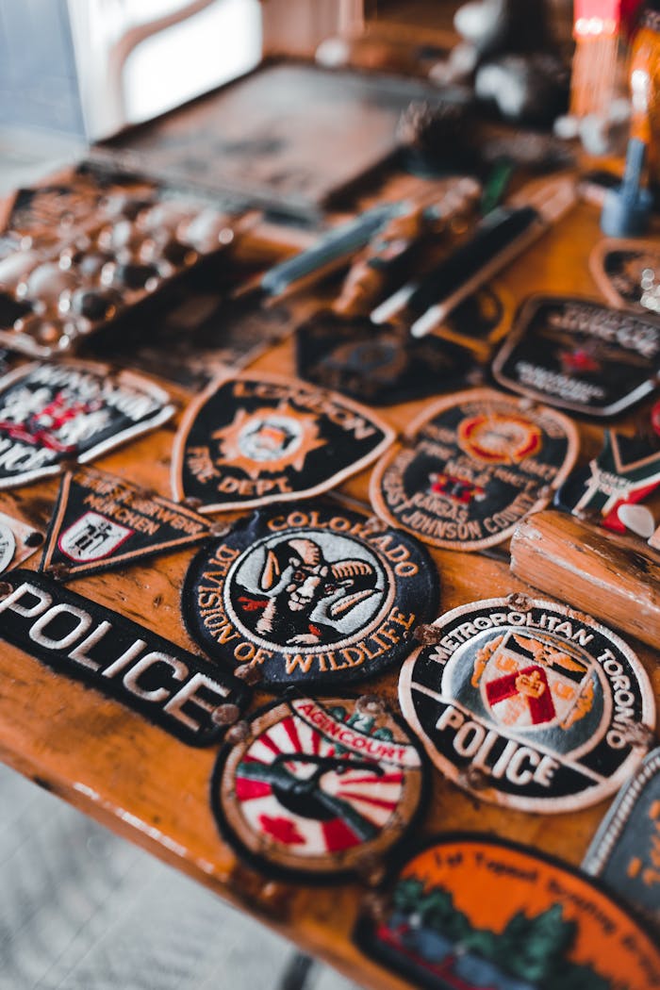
**If you measured straight from the embroidered patch at (310,596) to the pen at (478,257) with a ruler, what would you get? Answer in a sentence.**
They're about 27.8 cm apart.

**How far does the camera sit from the embroidered patch at (310,596)? Tell me briefly.**
50.2 cm or so.

**how long the embroidered patch at (310,596) in real life
Answer in a sentence.**
I'd put the embroidered patch at (310,596) at 10.1 cm.

